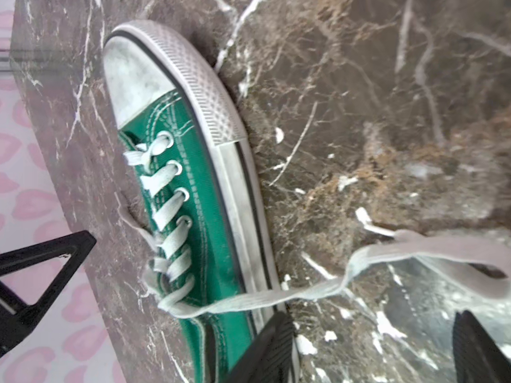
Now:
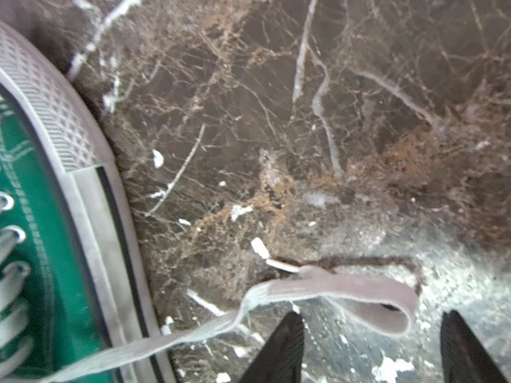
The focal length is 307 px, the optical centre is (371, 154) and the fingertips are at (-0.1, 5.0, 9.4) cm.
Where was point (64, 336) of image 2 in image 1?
[214, 278]
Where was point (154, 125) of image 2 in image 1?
[276, 106]
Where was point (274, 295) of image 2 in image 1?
[372, 257]
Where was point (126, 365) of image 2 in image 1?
[256, 310]
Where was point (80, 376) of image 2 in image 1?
[225, 312]
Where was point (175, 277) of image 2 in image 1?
[292, 240]
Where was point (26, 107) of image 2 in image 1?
[189, 94]
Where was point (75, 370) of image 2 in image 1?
[222, 305]
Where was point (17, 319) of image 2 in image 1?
[185, 260]
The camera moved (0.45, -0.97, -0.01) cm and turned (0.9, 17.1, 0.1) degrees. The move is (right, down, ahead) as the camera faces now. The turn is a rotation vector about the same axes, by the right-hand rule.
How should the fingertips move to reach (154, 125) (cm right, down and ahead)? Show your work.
Same point in image 1: (276, 106)
Lens distortion: small, but non-square pixels can throw off triangulation
Depth by eye ≈ 15.2 cm
Right of the camera = (x − centre x) × depth / focal length = (154 − 371) × 15.2 / 307 = -10.7 cm
Down from the camera = (y − centre y) × depth / focal length = (125 − 154) × 15.2 / 307 = -1.4 cm
From the fingertips = (right, down, depth) − fingertips = (-10.7, -1.4, 15.2) − (-0.1, 5.0, 9.4) = (-10.6, -6.4, 5.8) cm
If I closed now, would that point be between the fingertips? no
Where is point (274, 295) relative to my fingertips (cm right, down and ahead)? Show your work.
Same point in image 1: (372, 257)
Lens distortion: small, but non-square pixels can throw off triangulation
Depth by eye ≈ 14.8 cm
Right of the camera ≈ -4.7 cm
Down from the camera ≈ 6.4 cm
From the fingertips = (right, down, depth) − fingertips = (-4.7, 6.4, 14.8) − (-0.1, 5.0, 9.4) = (-4.6, 1.4, 5.4) cm
If I closed now, would that point be between the fingertips? no
